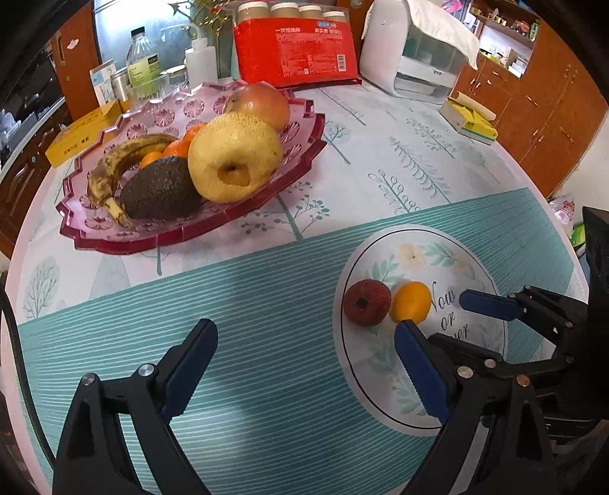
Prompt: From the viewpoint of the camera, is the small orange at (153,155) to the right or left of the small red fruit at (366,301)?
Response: left

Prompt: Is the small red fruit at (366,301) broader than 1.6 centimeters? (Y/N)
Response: Y

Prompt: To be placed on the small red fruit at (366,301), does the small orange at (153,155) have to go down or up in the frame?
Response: down

